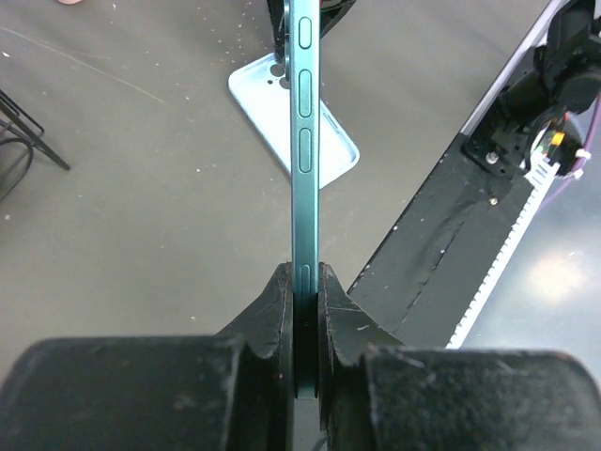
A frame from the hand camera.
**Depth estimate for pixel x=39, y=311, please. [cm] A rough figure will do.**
31 cm.

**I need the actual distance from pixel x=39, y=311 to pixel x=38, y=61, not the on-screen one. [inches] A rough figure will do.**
It's about 9 in.

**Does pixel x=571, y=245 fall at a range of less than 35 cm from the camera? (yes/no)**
no

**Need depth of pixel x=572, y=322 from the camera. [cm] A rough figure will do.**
Maybe 42 cm.

